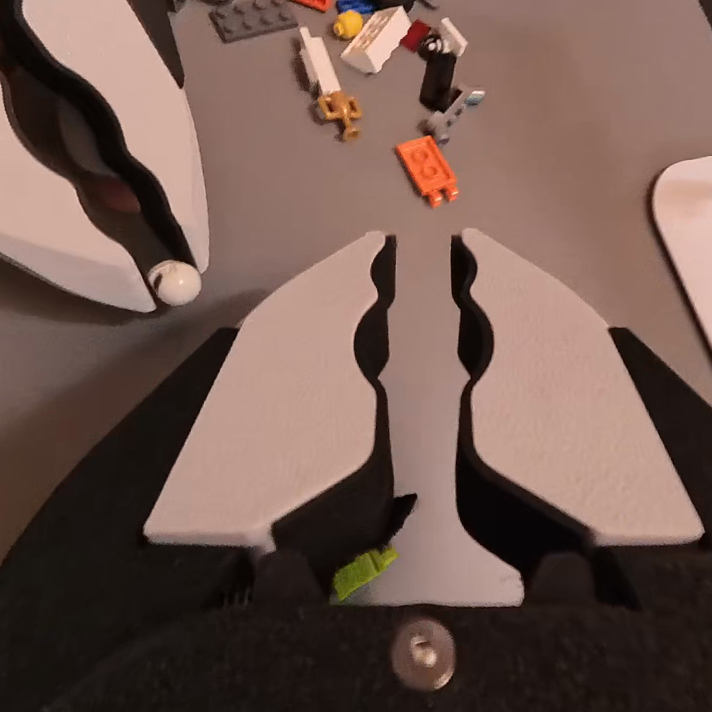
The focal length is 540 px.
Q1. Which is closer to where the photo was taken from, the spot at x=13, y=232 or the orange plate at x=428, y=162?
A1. Closer: the spot at x=13, y=232

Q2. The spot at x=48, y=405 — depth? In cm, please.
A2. Approximately 18.5 centimeters.

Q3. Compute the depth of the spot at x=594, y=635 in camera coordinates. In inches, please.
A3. Roughly 2.1 inches from the viewpoint.

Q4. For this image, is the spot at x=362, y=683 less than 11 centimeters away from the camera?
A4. Yes

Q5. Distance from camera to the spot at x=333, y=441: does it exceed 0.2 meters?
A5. No

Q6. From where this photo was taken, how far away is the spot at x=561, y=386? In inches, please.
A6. Looks like 3.2 inches.

